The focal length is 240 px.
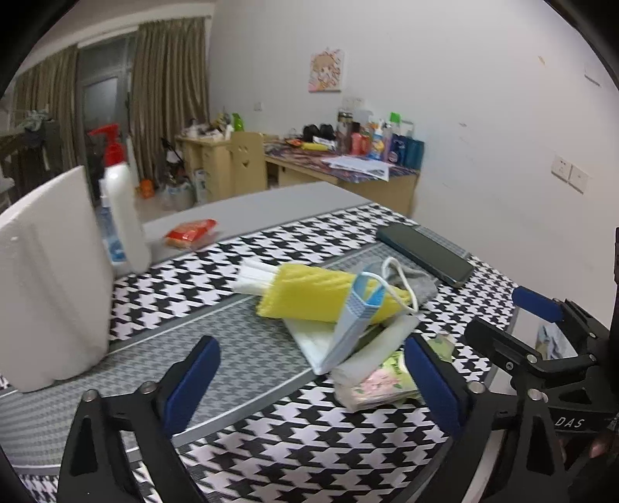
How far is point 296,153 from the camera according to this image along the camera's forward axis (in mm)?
953

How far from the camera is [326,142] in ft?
3.631

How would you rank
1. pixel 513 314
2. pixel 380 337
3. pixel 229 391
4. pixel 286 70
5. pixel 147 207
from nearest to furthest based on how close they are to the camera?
1. pixel 229 391
2. pixel 380 337
3. pixel 513 314
4. pixel 286 70
5. pixel 147 207

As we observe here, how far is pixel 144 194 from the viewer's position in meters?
2.447

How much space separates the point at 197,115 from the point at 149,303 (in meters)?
3.654

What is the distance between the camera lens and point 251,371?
17.8cm

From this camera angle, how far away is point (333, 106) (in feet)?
3.940

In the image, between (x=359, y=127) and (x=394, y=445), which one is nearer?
(x=394, y=445)

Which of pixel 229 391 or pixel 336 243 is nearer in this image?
pixel 229 391

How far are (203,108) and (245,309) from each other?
3.718 metres

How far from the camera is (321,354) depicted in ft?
0.609

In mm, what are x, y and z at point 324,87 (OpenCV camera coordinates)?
(83, -1140, 1174)

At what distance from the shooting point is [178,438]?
12.0cm

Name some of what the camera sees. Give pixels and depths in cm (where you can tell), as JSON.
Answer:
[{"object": "pale blue face mask", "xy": [356, 321], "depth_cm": 13.0}, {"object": "white foam block", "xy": [50, 279]}, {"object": "dark phone", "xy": [426, 255], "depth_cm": 31.5}, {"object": "houndstooth table mat", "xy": [310, 437], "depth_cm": 13.7}, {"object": "red snack packet", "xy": [190, 232], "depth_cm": 30.5}, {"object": "floral tissue pack", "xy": [379, 383], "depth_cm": 15.4}]

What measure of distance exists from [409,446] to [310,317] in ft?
0.422

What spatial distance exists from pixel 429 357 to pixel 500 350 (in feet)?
0.149

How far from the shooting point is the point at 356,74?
979 millimetres

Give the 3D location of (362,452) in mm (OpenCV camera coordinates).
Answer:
(36, 128, 128)
